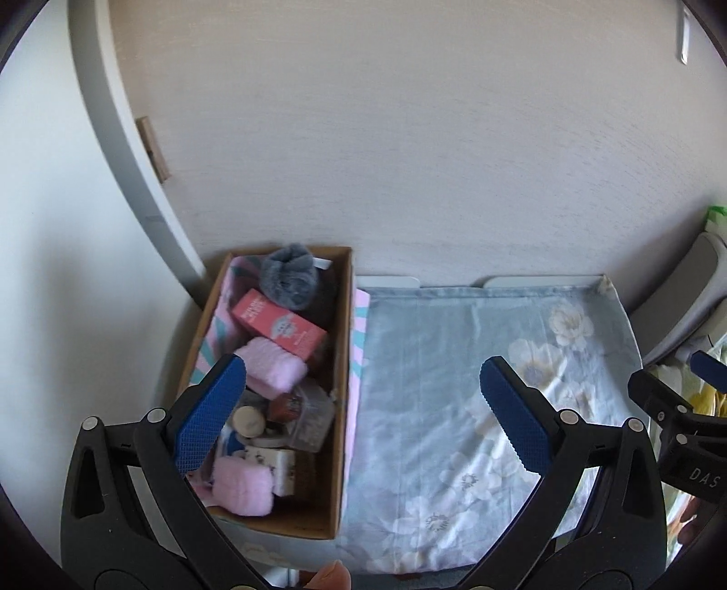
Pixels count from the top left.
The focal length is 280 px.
The pink fuzzy roll seen at (273, 365) — depth?
[1] 49.5 cm
[2] 26.9 cm
Answer: 2
Need depth of the cardboard box seen at (343, 363) from the camera.
[1] 27.3 cm
[2] 50.4 cm
[3] 93.0 cm
[4] 14.8 cm
Answer: 1
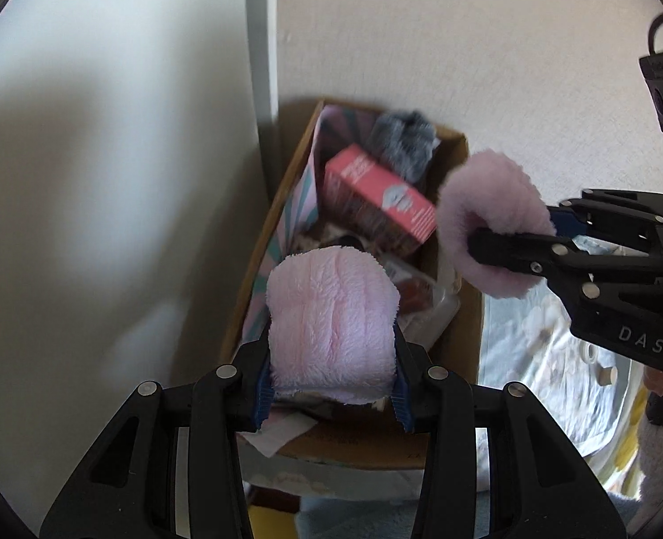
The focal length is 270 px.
The spot at pixel (546, 134) — depth?
[1] 12.9 cm
[2] 7.6 cm
[3] 36.8 cm
[4] 21.8 cm
Answer: 4
Need depth of the pink carton seen at (379, 199) from the camera.
[1] 12.2 cm
[2] 3.4 cm
[3] 6.5 cm
[4] 23.0 cm
Answer: 4
